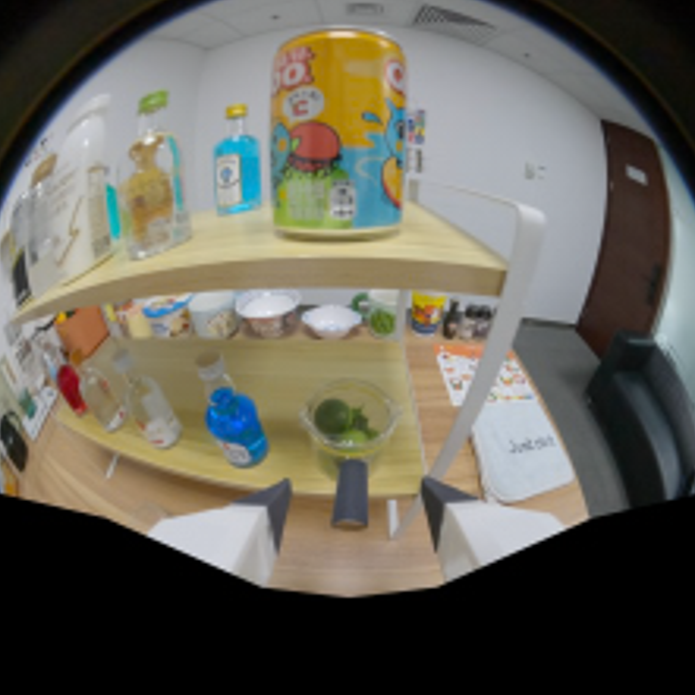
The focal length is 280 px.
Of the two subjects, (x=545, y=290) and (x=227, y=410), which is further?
(x=545, y=290)

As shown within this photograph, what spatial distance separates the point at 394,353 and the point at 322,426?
16.9 cm

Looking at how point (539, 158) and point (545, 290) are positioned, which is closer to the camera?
point (539, 158)

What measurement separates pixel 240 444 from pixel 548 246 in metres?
2.50

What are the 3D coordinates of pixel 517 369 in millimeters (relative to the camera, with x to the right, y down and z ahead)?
(383, 49, 535)

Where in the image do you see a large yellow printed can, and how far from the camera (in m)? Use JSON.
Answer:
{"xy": [341, 130], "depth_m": 0.066}

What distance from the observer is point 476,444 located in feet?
1.21

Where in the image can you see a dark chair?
(646, 413)

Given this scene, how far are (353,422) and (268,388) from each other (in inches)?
5.07

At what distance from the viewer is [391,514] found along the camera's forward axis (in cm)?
30.1

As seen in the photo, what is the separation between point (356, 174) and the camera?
7.6cm

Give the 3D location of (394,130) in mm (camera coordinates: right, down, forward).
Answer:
(16, -76, 72)

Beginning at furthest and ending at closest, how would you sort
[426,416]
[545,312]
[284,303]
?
[545,312], [284,303], [426,416]

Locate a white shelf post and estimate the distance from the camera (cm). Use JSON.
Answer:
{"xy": [498, 334], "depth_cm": 9.2}

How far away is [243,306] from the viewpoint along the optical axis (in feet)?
1.93

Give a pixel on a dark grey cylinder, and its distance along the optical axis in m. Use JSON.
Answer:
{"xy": [350, 492], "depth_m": 0.139}

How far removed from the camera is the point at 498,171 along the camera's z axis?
1422 millimetres

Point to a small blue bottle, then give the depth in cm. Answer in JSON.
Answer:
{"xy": [237, 158], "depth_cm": 15.2}

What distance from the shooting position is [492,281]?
0.08 m

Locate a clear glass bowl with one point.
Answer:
[347,419]

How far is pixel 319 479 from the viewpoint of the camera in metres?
0.19

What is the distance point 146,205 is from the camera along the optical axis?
0.281 ft

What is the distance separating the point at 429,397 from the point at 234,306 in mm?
462
